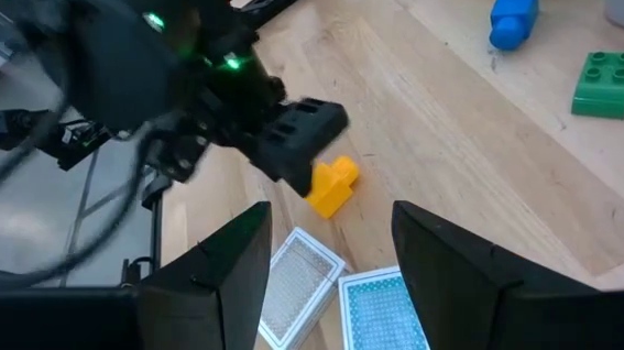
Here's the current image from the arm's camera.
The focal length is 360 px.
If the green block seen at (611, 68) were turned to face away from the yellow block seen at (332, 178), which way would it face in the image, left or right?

Right

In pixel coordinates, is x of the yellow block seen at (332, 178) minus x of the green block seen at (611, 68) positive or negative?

Negative

